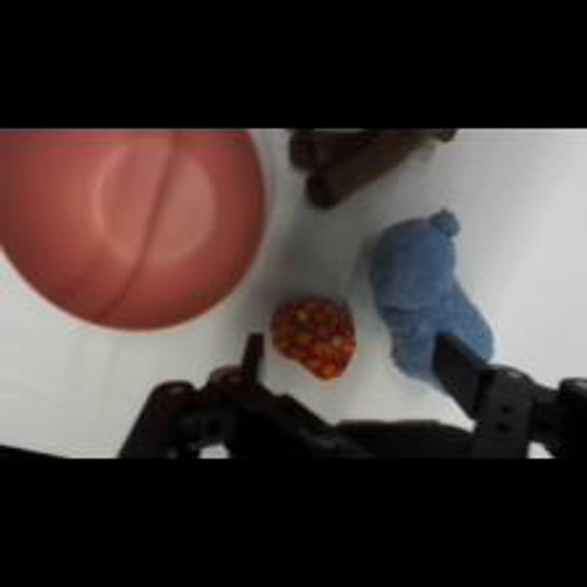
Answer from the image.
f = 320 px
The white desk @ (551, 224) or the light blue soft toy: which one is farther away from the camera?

The white desk.

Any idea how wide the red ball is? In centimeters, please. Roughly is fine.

Approximately 7 cm.

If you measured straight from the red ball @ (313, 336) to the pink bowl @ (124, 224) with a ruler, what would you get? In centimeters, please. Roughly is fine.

Approximately 18 cm.

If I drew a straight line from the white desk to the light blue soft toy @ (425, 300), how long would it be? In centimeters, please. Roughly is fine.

Approximately 17 cm.

